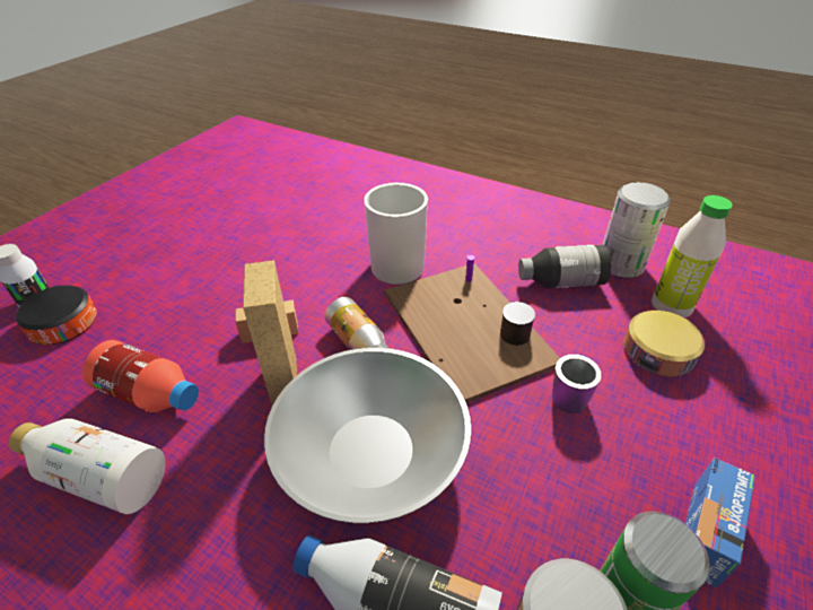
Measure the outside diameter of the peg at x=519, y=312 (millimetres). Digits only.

38

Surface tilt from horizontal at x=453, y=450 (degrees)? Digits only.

48

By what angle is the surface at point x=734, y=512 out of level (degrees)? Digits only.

0

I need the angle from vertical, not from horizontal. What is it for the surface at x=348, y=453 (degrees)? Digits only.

90

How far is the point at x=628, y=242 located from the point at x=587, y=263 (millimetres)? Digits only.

66

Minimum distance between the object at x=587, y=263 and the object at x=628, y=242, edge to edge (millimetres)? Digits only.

13

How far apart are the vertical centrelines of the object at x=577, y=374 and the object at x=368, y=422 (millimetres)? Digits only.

233

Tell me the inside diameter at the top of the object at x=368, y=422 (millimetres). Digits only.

192

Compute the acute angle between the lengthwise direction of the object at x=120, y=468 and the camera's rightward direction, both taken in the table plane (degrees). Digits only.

19

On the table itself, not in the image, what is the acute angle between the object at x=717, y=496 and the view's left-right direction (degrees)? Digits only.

57

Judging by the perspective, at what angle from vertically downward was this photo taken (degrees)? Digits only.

48

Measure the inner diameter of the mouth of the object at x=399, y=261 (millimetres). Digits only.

78

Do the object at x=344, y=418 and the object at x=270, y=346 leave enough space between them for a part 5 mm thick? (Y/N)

Y

